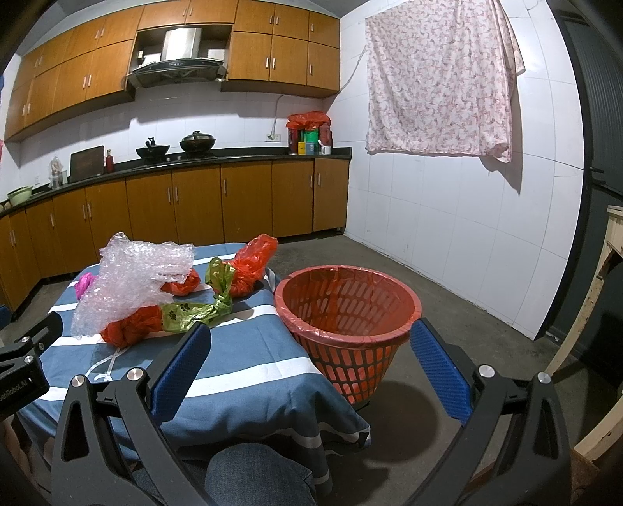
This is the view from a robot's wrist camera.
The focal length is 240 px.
[INFO] larger camera distance the surface at (500, 233) or the surface at (332, 171): the surface at (332, 171)
[INFO] the surface at (175, 104) distance from lens: 165 cm
[INFO] nearer the camera, the surface at (419, 194) or the surface at (481, 237): the surface at (481, 237)
[INFO] spatial distance the surface at (500, 233) to the surface at (504, 289): 31 cm
[INFO] estimated depth of the surface at (427, 443): 47 cm
[INFO] the surface at (504, 289) range from camera: 100 cm
[INFO] the surface at (419, 194)–the surface at (427, 443) distance: 144 cm
